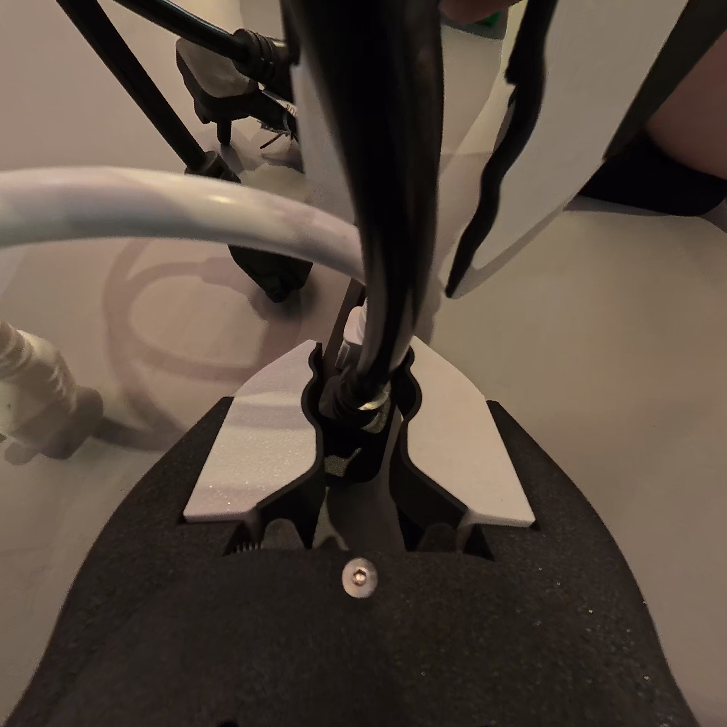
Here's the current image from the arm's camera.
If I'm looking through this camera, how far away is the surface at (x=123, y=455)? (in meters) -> Around 0.135 meters
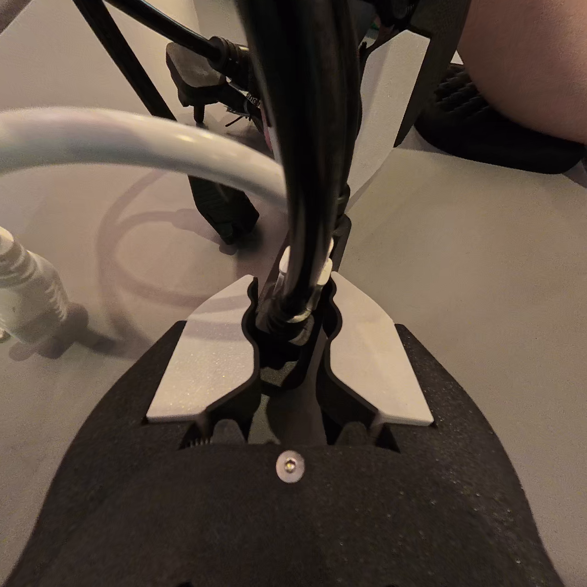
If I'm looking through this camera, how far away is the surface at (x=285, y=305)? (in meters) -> Around 0.082 meters
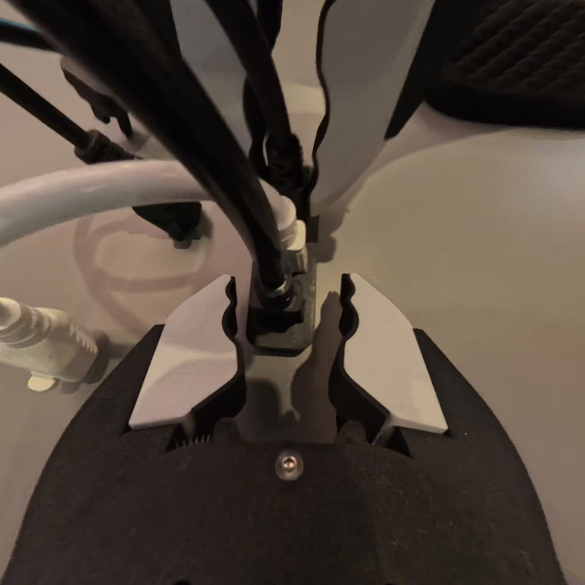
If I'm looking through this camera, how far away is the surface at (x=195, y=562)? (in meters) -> Around 0.038 meters
